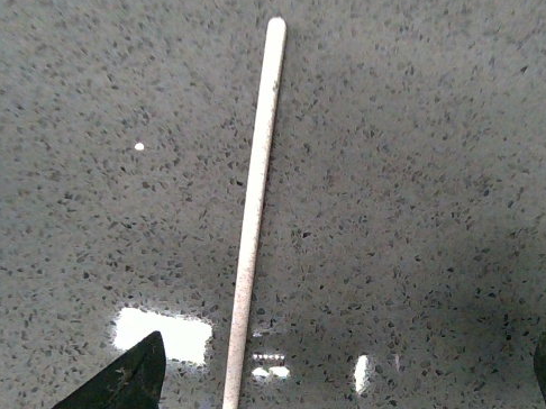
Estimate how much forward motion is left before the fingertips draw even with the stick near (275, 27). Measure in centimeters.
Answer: 12.3
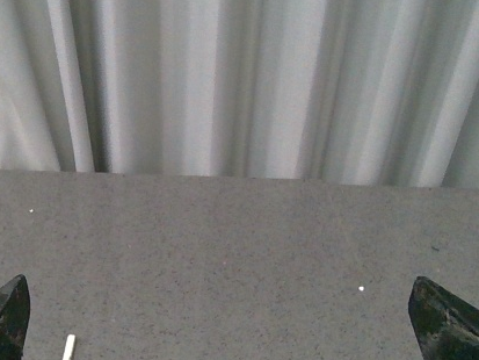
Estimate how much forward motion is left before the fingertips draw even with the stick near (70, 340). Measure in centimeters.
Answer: 23.0
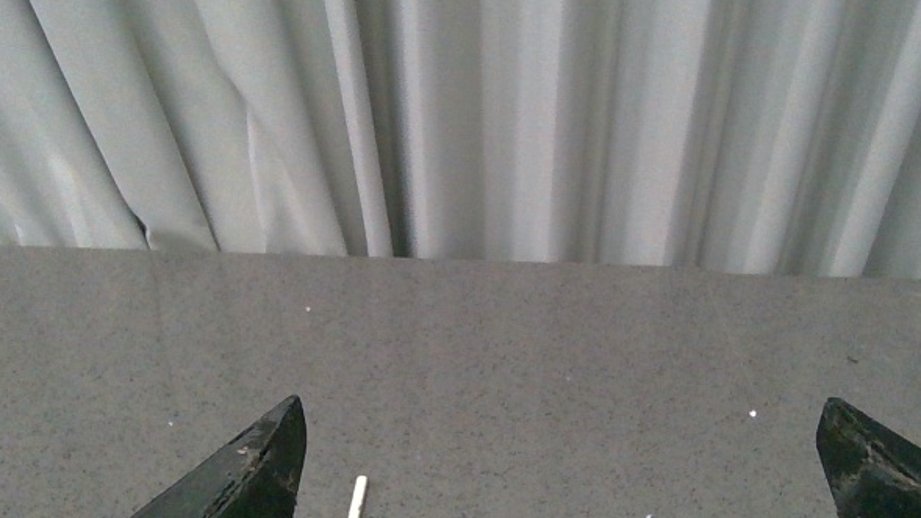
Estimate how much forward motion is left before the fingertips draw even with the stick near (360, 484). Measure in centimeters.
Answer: 22.9
